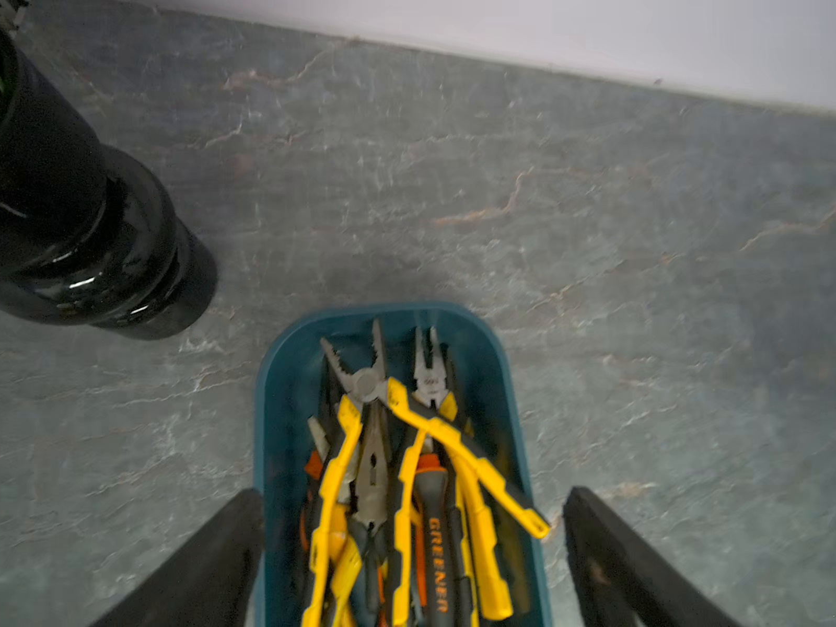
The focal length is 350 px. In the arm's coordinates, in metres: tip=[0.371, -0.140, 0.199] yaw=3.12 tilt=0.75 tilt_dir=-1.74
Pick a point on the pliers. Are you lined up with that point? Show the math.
Pliers: at (409, 478)
Where the gripper would land if lowered straight down: (377, 453)
Offset right in the image ≈ 0.020 m
Offset up in the image ≈ -0.013 m
Image right, in the arm's axes = (cos(yaw), sin(yaw)) = (cos(3.12), sin(3.12)) = (-1.000, 0.022)
Image up, in the arm's axes = (-sin(yaw), cos(yaw)) = (-0.022, -1.000)
Move = offset right · image right + offset up · image up = 0.020 · (-1.000, 0.022) + (-0.013) · (-0.022, -1.000) = (-0.020, 0.013) m
Goal = tip + move = (0.371, -0.140) + (-0.020, 0.013) = (0.351, -0.127) m
Length of the move = √((-0.020)² + 0.013²) = 0.024 m
Lined up (within 0.02 m)? 0.024 ≥ 0.02, so no
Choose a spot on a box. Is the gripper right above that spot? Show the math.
Box: at (273, 413)
Where the gripper would land if lowered straight down: (377, 453)
Offset right in the image ≈ -0.068 m
Offset up in the image ≈ 0.024 m
Image right, in the arm's axes = (cos(yaw), sin(yaw)) = (cos(3.12), sin(3.12)) = (-1.000, 0.022)
Image up, in the arm's axes = (-sin(yaw), cos(yaw)) = (-0.022, -1.000)
Move = offset right · image right + offset up · image up = -0.068 · (-1.000, 0.022) + 0.024 · (-0.022, -1.000) = (0.067, -0.025) m
Goal = tip + move = (0.371, -0.140) + (0.067, -0.025) = (0.438, -0.165) m
Length of the move = √(0.067² + (-0.025)²) = 0.072 m
Lined up (within 0.02 m)? 0.072 ≥ 0.02, so no
